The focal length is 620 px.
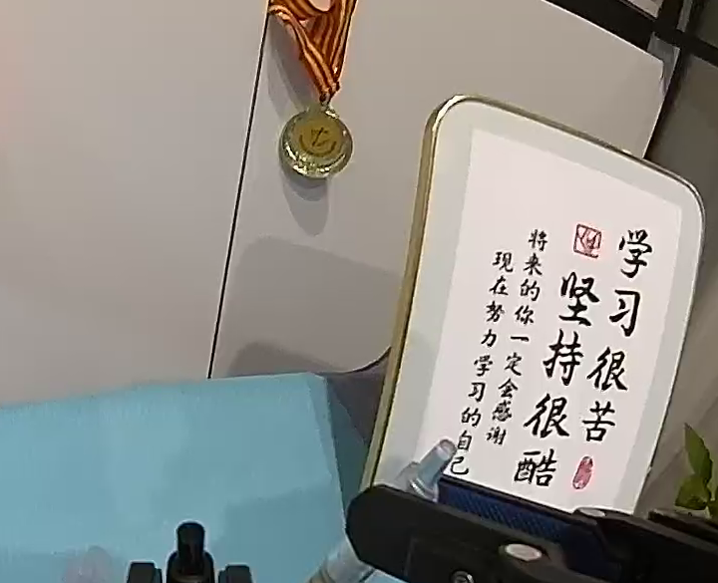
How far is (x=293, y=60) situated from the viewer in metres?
0.506

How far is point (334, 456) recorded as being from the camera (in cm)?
36.7

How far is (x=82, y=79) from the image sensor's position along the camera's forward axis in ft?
1.411

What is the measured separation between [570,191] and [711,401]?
24.90 inches

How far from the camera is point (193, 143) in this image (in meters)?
0.505

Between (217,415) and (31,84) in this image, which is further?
(31,84)

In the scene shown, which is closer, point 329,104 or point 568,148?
point 568,148

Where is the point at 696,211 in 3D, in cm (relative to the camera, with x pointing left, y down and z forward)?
(-21.5, -6.0, 34.2)

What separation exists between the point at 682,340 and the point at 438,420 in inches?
6.92

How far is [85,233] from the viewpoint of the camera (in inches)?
19.73

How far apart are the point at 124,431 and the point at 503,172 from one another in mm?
258

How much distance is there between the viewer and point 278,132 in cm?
53.7

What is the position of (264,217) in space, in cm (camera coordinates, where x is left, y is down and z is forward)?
(8.7, -7.1, 57.8)

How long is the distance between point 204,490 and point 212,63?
0.343 metres

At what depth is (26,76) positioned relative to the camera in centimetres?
40.5

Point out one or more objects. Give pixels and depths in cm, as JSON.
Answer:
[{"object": "black pen", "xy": [191, 567], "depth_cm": 9.9}]

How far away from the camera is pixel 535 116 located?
1.013ft

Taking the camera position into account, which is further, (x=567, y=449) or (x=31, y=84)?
(x=31, y=84)
